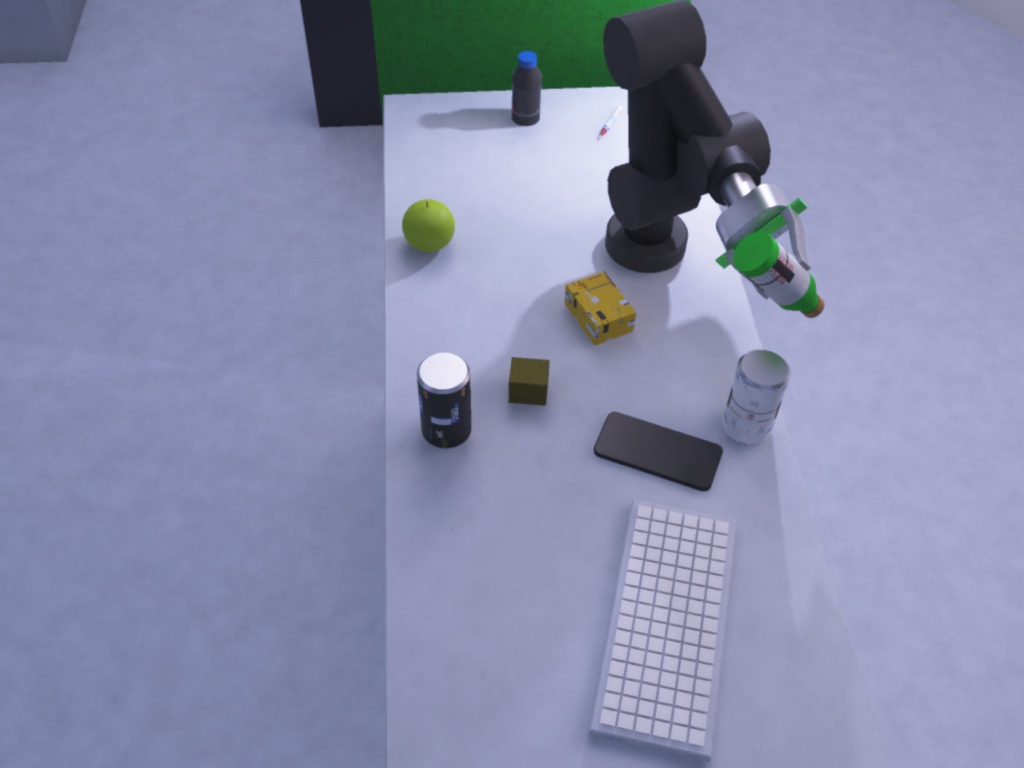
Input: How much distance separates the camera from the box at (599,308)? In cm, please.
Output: 148 cm.
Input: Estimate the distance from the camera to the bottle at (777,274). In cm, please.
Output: 125 cm.
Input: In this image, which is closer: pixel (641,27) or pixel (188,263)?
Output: Pixel (641,27).
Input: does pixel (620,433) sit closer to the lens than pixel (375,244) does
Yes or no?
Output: Yes.
